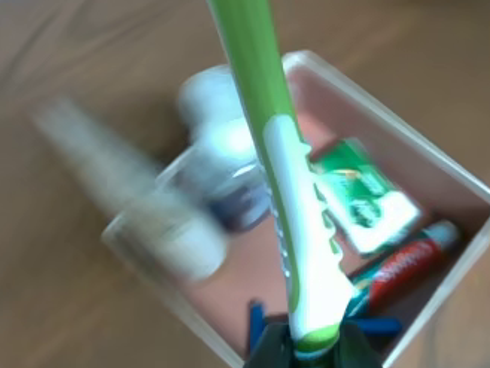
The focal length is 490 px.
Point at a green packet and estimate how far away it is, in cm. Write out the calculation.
Pixel: (373, 210)
Edges: (324, 154), (398, 242)
Apparent size = √((398 − 324)² + (242 − 154)²) = 115 px
Physical size ≈ 9.3 cm
Distance = focal length × physical size ÷ apparent size = 490 × 9.3 ÷ 115 = 39.6 cm
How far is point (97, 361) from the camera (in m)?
0.376
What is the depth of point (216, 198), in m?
0.321
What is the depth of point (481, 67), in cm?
46.2
